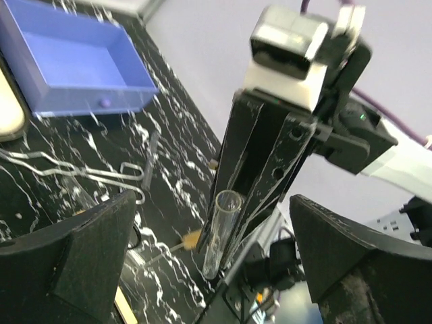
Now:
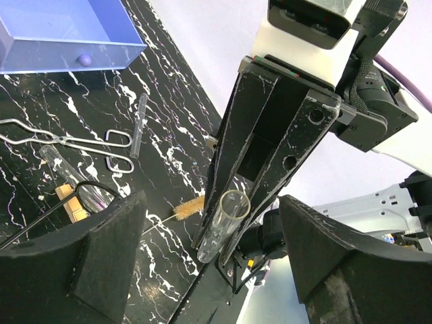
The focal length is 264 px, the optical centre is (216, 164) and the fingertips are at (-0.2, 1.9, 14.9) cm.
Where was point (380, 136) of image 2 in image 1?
[364, 158]
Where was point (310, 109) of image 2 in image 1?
[291, 127]
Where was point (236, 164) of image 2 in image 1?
[232, 177]
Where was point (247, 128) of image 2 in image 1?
[240, 147]
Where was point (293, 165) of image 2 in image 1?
[281, 175]
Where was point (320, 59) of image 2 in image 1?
[298, 89]
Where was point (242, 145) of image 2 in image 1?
[237, 161]
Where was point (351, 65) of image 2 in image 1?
[331, 97]
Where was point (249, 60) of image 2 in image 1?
[240, 91]
